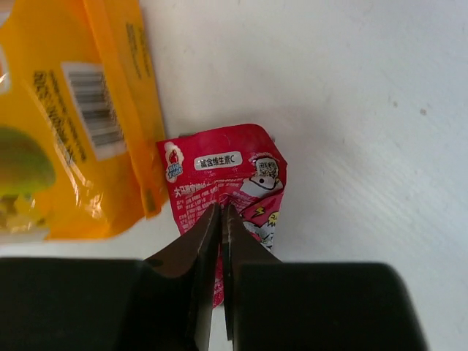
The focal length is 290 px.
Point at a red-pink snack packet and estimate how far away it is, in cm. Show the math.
Location: (235, 164)
Opposite edges: (171, 205), (286, 179)
Size in pixels = sqrt((286 - 171)^2 + (205 - 179)^2) = 118 px
Physical size ≈ 6.7 cm
Depth = focal length * physical size / size in pixels = 290 * 6.7 / 118 = 16.5 cm
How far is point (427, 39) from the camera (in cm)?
15.5
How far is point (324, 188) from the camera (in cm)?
17.9
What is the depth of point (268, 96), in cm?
17.9
